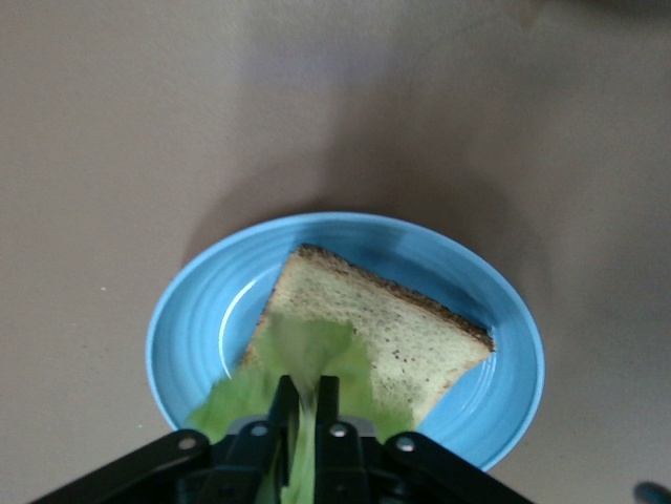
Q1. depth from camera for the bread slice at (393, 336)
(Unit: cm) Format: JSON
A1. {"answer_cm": 19}

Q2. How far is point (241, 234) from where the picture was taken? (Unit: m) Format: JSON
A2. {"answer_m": 0.17}

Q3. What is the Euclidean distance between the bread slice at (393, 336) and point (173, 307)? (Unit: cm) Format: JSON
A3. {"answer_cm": 11}

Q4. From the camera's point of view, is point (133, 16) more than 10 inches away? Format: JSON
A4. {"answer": false}

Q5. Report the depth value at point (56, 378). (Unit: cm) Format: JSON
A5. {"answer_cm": 25}

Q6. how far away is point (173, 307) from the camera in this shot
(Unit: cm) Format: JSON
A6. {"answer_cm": 20}

